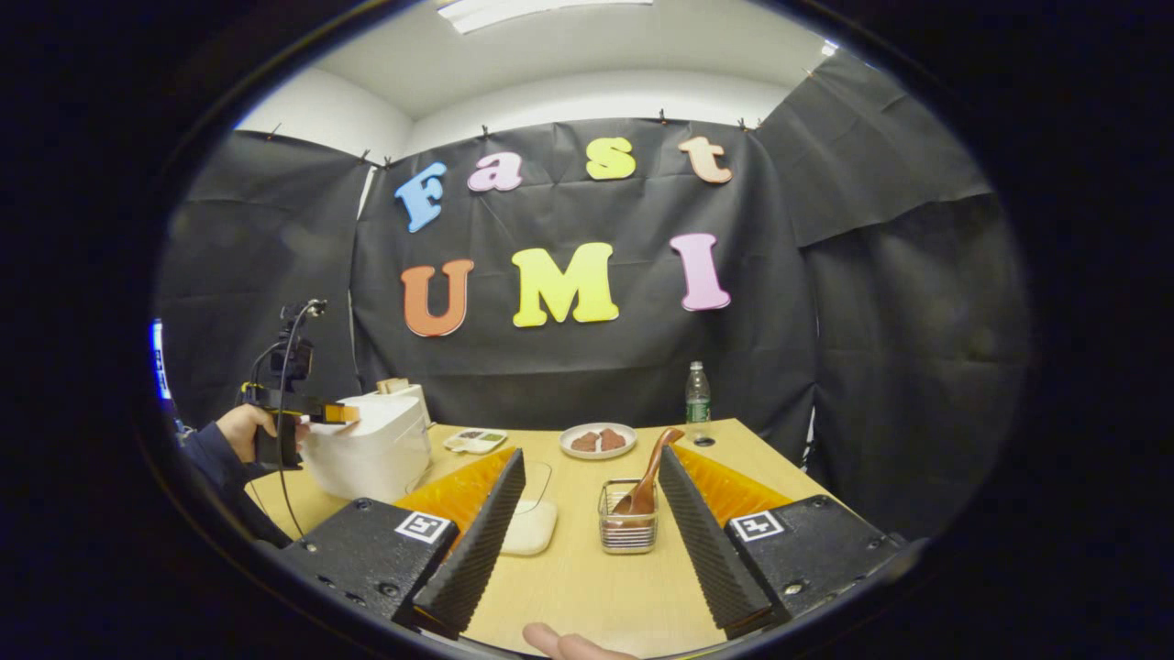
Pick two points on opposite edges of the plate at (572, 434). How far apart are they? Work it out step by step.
Real size ~ 19.7 cm
Edges: (559, 441), (636, 441)
Apparent size = 636 - 559 = 77 px
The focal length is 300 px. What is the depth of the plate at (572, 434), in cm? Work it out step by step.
Depth = focal length * real size / apparent size = 300 * 19.7 / 77 = 76.8 cm
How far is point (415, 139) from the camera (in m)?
0.978
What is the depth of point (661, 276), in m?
0.946
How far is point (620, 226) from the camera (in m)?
0.986
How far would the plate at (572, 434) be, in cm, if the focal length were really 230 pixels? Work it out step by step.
Depth = focal length * real size / apparent size = 230 * 19.7 / 77 = 58.8 cm
